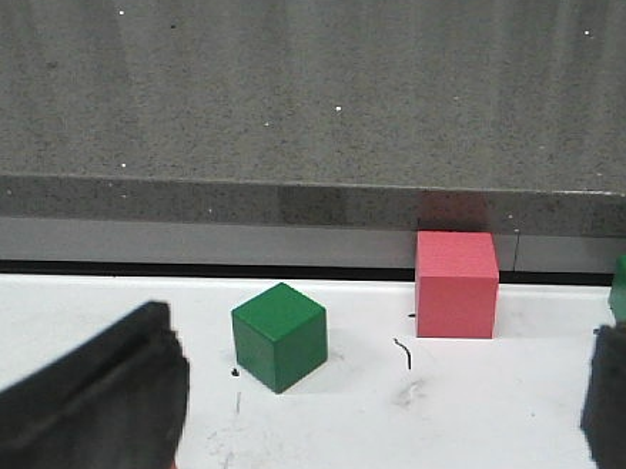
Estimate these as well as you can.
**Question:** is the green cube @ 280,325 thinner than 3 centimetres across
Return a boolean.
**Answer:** false

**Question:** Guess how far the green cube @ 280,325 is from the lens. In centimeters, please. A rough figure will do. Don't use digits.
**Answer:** forty-seven centimetres

